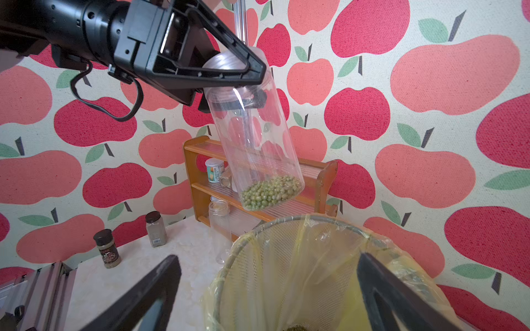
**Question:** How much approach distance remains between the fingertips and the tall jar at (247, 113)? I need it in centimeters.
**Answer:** That'd be 8.3 centimeters.

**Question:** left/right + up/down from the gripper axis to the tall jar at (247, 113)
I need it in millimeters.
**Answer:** It's 16 millimeters left and 53 millimeters up.

